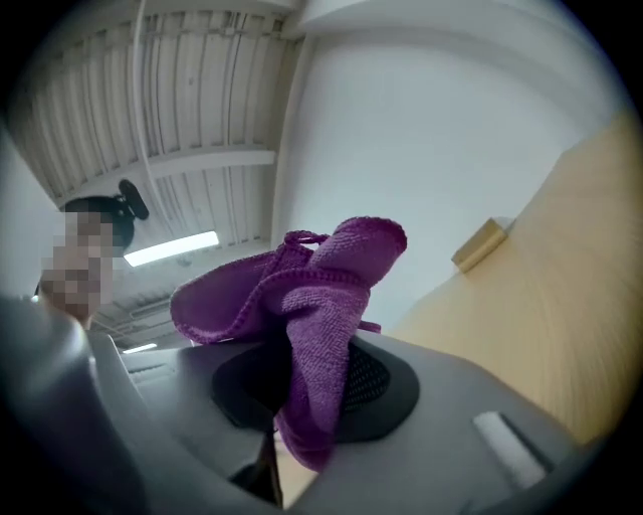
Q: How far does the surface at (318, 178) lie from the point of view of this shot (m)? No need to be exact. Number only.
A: 1.2
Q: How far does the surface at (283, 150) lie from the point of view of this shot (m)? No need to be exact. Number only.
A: 1.4
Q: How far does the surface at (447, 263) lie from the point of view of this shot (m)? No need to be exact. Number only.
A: 0.6
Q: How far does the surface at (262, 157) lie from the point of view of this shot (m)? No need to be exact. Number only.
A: 1.4
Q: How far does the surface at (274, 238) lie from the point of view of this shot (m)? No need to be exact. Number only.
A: 2.4
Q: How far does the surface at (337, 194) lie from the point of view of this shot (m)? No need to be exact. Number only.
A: 1.1
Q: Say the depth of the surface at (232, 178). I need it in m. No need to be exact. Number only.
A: 1.7
